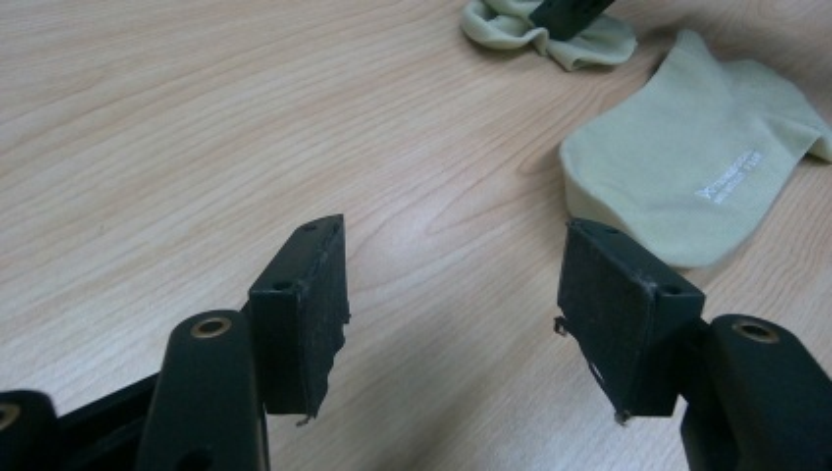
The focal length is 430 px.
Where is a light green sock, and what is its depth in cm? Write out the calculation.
Position in the image: (679, 161)
Edge pixels: (634, 97), (755, 226)
Apparent span = √((755 − 634)² + (226 − 97)²) = 177 px
Actual span ≈ 8.2 cm
Distance from the camera = focal length × actual span ÷ apparent span = 430 × 8.2 ÷ 177 = 19.9 cm
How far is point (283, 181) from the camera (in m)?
0.15
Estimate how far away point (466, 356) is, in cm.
12.6
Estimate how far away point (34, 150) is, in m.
0.15
